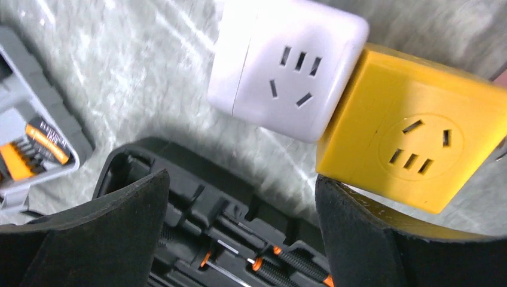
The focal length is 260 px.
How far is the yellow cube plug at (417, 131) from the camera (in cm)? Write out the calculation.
Physical span ≈ 6.0 cm
Opposite edges: (338, 104), (487, 156)
Span in the image = sqrt((487 - 338)^2 + (156 - 104)^2) = 158 px
Distance = focal length * physical span / span in the image = 260 * 6.0 / 158 = 9.9 cm
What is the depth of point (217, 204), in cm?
19.9
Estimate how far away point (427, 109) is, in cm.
9.7
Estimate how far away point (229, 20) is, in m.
0.10
